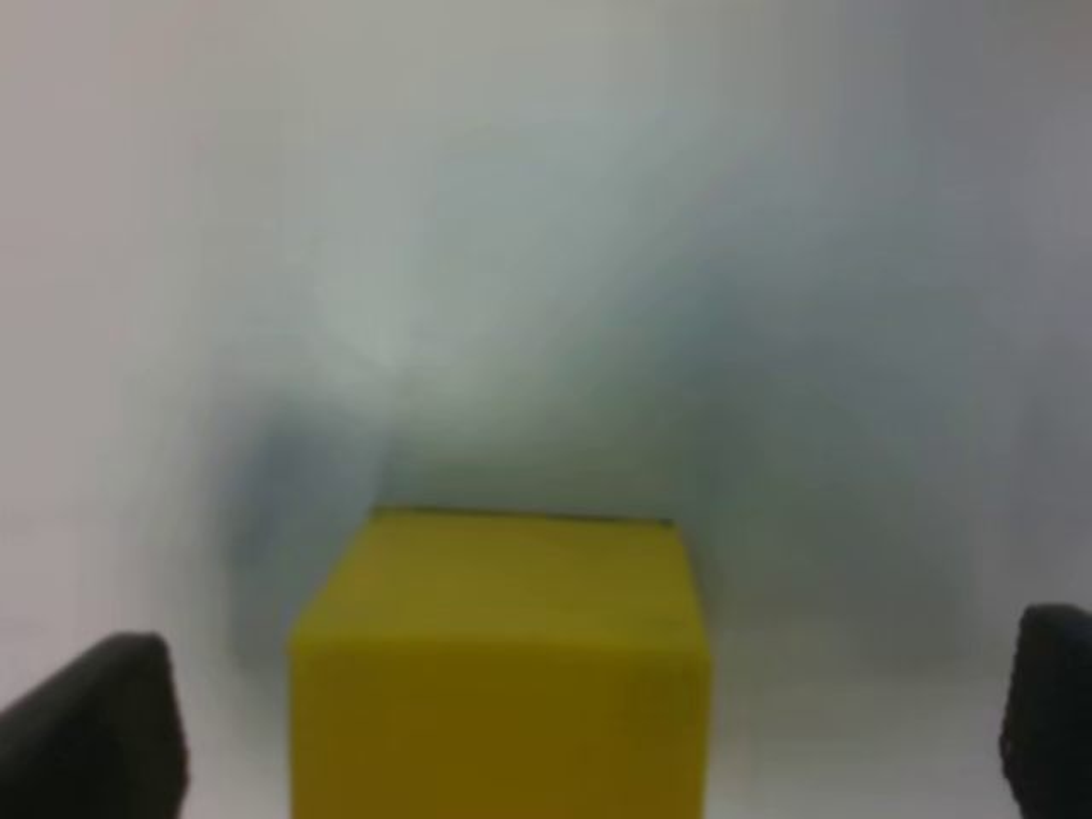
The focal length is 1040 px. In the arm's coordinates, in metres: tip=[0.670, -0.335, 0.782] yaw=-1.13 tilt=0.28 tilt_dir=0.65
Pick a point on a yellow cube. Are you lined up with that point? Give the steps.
Yellow cube: at (499, 656)
Spot straight below the gripper: (571, 669)
Gap right in the image: about -0.005 m
Gap up in the image: about 0.012 m
Image right, in the arm's axes = (cos(yaw), sin(yaw)) = (cos(-1.13), sin(-1.13)) = (0.427, -0.904)
Image up, in the arm's axes = (-sin(yaw), cos(yaw)) = (0.904, 0.427)
Move = gap right * image right + gap up * image up = -0.005 * (0.427, -0.904) + 0.012 * (0.904, 0.427) = (0.009, 0.010) m
Target = tip + move = (0.670, -0.335) + (0.009, 0.010) = (0.679, -0.325) m
Distance to move = sqrt(0.009^2 + 0.010^2) = 0.013 m
Lined up (within 0.02 m)? 0.013 < 0.02, so yes
